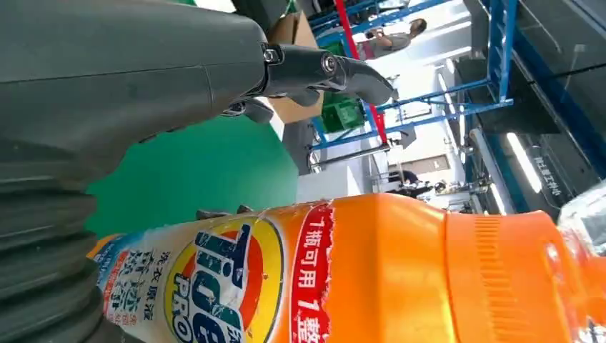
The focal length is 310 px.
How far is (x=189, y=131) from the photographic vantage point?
0.495 m

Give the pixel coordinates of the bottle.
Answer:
(358, 279)

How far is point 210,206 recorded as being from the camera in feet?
1.667
